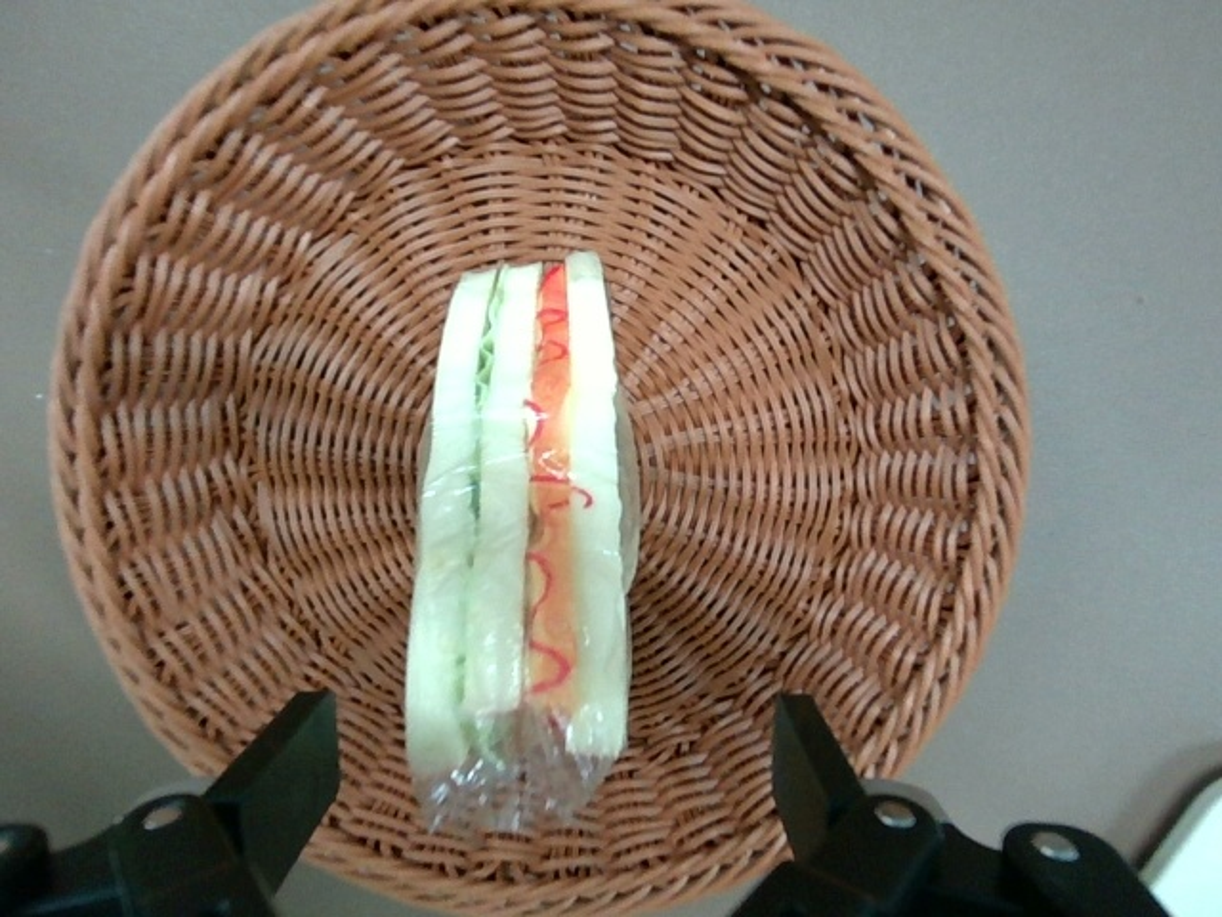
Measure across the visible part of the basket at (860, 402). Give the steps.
Actual span ~ 29.2 cm
Opposite edges: (50, 458), (1026, 458)
Span in the image = 1026 - 50 = 976 px
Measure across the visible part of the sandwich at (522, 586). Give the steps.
Actual span ~ 15.4 cm
Opposite edges: (509, 832), (540, 261)
Span in the image = sqrt((540 - 509)**2 + (832 - 261)**2) = 572 px
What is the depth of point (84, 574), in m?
0.230
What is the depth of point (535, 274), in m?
0.220
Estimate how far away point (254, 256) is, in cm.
24.0
